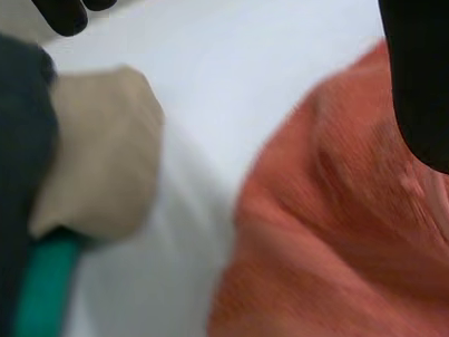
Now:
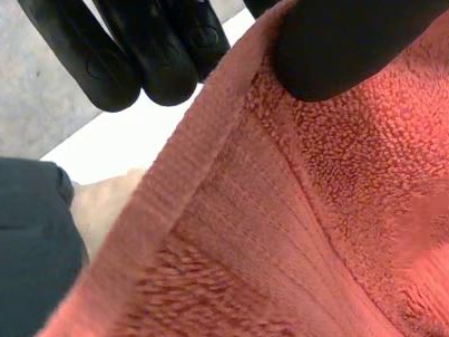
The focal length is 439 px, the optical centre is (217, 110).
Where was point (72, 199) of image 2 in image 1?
[54, 82]
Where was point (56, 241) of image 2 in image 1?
[32, 114]
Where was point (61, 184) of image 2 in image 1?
[44, 66]
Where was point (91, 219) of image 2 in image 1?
[72, 106]
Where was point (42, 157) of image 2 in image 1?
hidden
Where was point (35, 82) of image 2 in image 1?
out of view
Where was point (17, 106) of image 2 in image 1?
out of view
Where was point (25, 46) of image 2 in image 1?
out of view
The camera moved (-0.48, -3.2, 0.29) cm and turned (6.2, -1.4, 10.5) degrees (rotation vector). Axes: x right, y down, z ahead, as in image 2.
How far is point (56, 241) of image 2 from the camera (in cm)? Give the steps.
In image 1: (32, 114)
Lens distortion: small
With the camera's turn undone = (32, 114) rotated by (-6.2, 1.4, -10.5) degrees = (51, 194)
Parallax in y = 194 - 241 = -47 px
Pixels from centre = 194 - 110 = 84 px
Depth = (focal length · move down - pixels from centre · move ahead) / parallax = (439 · (-3.2) - 84 · 0.29) / (-47) = (-1404.8 - 24.36) / (-47) = -1429.16 / (-47) = 30.4 cm
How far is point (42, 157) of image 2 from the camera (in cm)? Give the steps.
In image 1: hidden, so can't triangulate
Depth ≈ 62.2 cm
